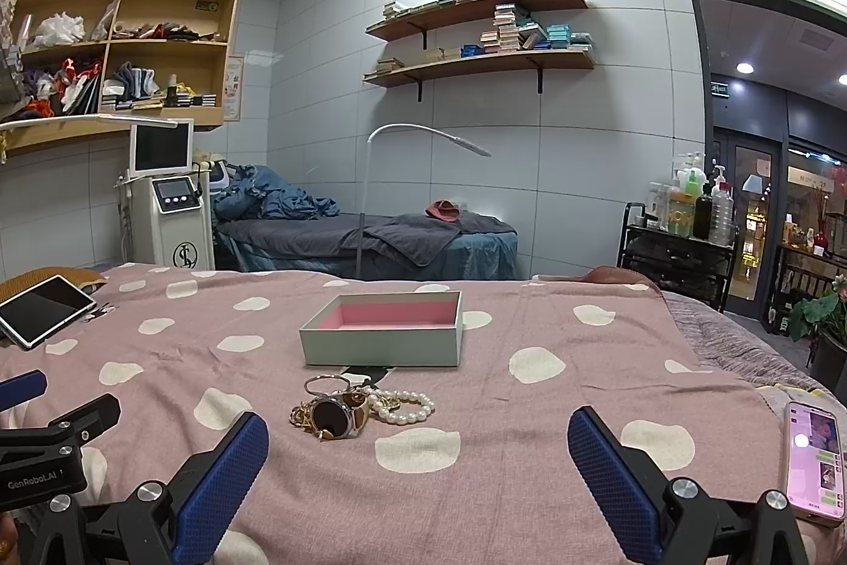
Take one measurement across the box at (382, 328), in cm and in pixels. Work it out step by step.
True size ≈ 20.2 cm
Edge pixels: (299, 330), (462, 328)
Size in the image = √((462 − 299)² + (330 − 328)²) = 163 px
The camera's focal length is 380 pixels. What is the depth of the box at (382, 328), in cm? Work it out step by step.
Distance = focal length × true size ÷ size in the image = 380 × 20.2 ÷ 163 = 47.1 cm
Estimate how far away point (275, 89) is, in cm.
264.5
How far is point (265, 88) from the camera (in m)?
2.67
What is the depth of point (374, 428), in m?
0.33
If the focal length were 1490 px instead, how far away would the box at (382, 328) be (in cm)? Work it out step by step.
Distance = focal length × true size ÷ size in the image = 1490 × 20.2 ÷ 163 = 184.7 cm
